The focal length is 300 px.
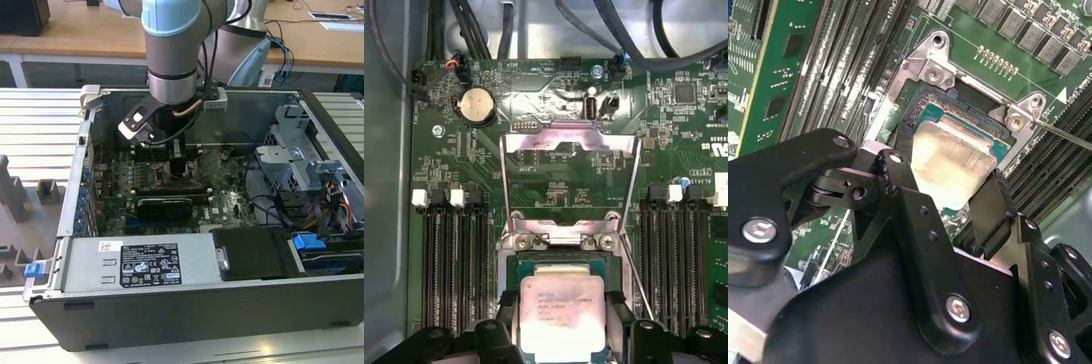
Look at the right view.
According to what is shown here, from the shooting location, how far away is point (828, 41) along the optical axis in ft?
0.439

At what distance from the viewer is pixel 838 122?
6.16 inches

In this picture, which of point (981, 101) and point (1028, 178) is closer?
point (981, 101)

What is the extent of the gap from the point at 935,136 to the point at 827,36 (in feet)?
0.212

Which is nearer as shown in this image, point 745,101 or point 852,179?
point 852,179

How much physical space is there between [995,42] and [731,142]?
147 millimetres

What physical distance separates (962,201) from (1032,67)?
2.85 inches

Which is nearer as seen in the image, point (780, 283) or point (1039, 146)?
point (780, 283)

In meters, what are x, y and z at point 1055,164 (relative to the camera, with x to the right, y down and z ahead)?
(0.081, -0.009, 0.162)

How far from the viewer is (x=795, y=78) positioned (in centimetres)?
13.8

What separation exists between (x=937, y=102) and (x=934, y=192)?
0.045 meters

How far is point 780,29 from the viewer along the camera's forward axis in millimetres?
108

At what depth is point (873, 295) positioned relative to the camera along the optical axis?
0.064 m

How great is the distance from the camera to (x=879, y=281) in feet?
0.221

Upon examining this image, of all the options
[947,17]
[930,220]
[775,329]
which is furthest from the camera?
[947,17]

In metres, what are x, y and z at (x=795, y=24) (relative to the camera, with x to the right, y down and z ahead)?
(-0.043, -0.059, 0.114)

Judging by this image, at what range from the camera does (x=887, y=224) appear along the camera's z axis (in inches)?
3.61

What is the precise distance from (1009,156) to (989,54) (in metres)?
0.055

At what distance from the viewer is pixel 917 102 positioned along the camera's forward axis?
0.145 metres

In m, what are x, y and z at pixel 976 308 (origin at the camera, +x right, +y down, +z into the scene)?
(0.014, 0.027, 0.064)

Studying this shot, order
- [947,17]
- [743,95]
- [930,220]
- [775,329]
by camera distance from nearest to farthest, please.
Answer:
[775,329], [930,220], [947,17], [743,95]

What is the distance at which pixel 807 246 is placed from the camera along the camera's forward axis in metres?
0.215

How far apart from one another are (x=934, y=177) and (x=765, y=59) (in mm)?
86
